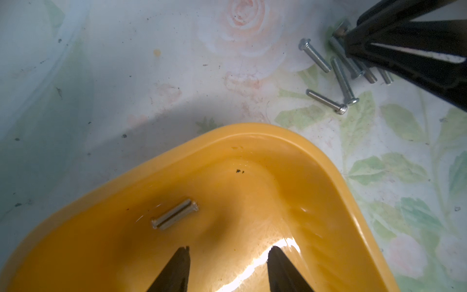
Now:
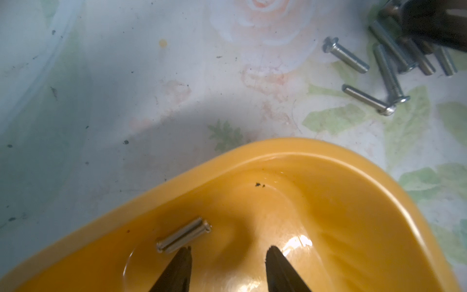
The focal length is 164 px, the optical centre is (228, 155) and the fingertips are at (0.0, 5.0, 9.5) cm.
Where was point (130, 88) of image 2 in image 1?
[128, 90]
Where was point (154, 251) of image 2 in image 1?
[150, 227]
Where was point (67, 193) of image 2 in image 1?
[70, 181]
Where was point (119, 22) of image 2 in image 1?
[119, 33]
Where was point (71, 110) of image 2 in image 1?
[74, 107]
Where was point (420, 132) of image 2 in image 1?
[368, 128]
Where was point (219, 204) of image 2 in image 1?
[205, 188]
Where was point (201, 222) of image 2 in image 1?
[190, 203]
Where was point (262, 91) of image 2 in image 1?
[241, 93]
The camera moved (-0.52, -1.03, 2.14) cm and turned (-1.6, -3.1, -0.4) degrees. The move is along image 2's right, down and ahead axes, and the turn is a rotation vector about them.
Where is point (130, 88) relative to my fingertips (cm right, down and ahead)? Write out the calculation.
Same point in image 1: (128, 90)
Lens distortion: small
With the camera's turn undone = (128, 90) rotated by (1.6, 3.1, 0.4) degrees = (139, 86)
Disparity in x = 139 - 130 = 9 px, too small to triangulate
Estimated depth: about 11.5 cm
Right of the camera: about -6.9 cm
Down from the camera: about -4.4 cm
From the fingertips = (right, down, depth) - fingertips = (-6.9, -4.4, 11.5) - (0.0, 5.0, 9.5) = (-6.9, -9.4, 2.0) cm
Between the fingers? no
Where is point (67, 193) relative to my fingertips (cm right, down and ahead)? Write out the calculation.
Same point in image 1: (70, 181)
Lens distortion: small
With the camera's turn undone = (70, 181) rotated by (1.6, 3.1, 0.4) degrees = (87, 174)
Disparity in x = 87 - 67 = 20 px
Pixels from centre = 87 - 228 = -141 px
Depth = (focal length * move right - pixels from centre * move ahead) / disparity = (164 * (-0.52) - (-141) * 2.14) / 20 = (-85.28 - (-301.74)) / 20 = 216.46 / 20 = 10.8 cm
Right of the camera: about -10.6 cm
Down from the camera: about 2.3 cm
From the fingertips = (right, down, depth) - fingertips = (-10.6, 2.3, 10.8) - (0.0, 5.0, 9.5) = (-10.6, -2.7, 1.3) cm
Between the fingers? no
